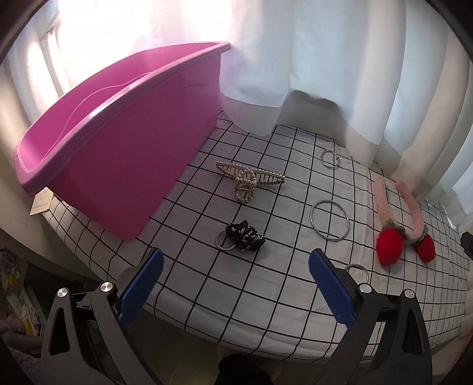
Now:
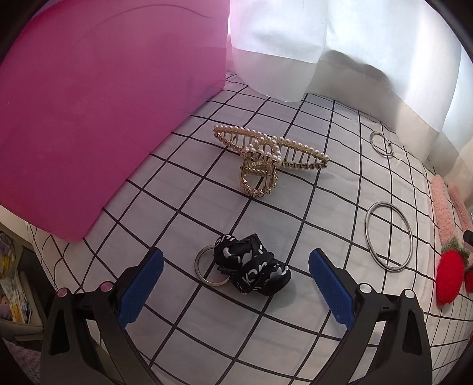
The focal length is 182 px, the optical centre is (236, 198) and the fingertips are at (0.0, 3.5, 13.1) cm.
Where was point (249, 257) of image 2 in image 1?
[243, 230]
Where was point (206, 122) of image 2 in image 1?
[208, 156]
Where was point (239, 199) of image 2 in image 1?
[235, 205]
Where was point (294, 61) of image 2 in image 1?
[266, 107]
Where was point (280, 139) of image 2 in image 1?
[255, 170]
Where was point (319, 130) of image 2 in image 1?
[282, 156]
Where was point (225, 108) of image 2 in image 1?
[219, 145]
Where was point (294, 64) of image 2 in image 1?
[265, 109]
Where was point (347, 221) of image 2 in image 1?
[298, 213]
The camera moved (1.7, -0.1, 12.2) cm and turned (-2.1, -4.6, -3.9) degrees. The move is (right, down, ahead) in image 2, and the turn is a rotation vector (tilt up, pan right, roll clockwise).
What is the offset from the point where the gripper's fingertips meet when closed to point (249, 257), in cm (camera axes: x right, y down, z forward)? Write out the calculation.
Match in image 1: (243, 230)
Lens distortion: too large to triangulate
Estimated depth: about 9.3 cm
Right of the camera = (x - centre x) * depth / focal length = (249 - 236) * 9.3 / 182 = 0.7 cm
Down from the camera = (y - centre y) * depth / focal length = (257 - 198) * 9.3 / 182 = 3.0 cm
Offset = (right, down, depth) - fingertips = (0.7, 3.0, 9.3) - (0.0, 3.5, 13.1) = (0.7, -0.5, -3.8) cm
Between the fingers? maybe
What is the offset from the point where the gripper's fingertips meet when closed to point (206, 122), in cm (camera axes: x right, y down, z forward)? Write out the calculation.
Match in image 1: (208, 156)
Lens distortion: too large to triangulate
Estimated depth: about 20.4 cm
Right of the camera: about -3.6 cm
Down from the camera: about -9.2 cm
Offset = (right, down, depth) - fingertips = (-3.6, -9.2, 20.4) - (0.0, 3.5, 13.1) = (-3.6, -12.7, 7.3) cm
Between the fingers? no
